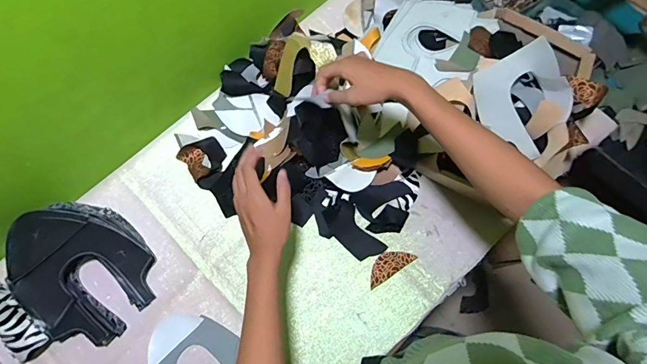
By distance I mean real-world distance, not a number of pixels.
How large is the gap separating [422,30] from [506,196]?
45.0cm

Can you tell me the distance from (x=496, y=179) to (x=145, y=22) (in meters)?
0.556

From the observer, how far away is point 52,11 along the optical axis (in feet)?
1.698

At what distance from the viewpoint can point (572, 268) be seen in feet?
1.125

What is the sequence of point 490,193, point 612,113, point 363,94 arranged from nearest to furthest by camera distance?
point 490,193
point 363,94
point 612,113

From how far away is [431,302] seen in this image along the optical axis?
0.699 m

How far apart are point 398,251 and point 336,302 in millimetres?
145

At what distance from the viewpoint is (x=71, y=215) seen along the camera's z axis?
66.7cm

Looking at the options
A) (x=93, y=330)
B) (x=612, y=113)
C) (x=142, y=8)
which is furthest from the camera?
(x=612, y=113)

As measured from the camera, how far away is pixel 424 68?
2.443 feet

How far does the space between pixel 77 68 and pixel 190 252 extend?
355 millimetres

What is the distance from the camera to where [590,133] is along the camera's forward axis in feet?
2.609

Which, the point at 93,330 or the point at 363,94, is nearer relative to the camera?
the point at 363,94

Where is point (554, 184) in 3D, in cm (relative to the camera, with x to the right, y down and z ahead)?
(25.2, 0.3, 42.9)

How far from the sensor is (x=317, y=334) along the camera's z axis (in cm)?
68.1

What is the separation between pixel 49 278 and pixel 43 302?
0.135 ft

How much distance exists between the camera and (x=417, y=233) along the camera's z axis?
73.6 cm

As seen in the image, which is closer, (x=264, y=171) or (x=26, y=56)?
(x=26, y=56)

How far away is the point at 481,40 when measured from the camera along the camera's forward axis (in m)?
0.712

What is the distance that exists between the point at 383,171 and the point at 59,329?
0.628 m

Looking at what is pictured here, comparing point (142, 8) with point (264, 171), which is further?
point (264, 171)

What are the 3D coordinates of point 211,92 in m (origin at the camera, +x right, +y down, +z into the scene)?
(-0.233, -0.188, 0.823)

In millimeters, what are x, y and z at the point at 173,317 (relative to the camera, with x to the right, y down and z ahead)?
(-263, 238, 693)
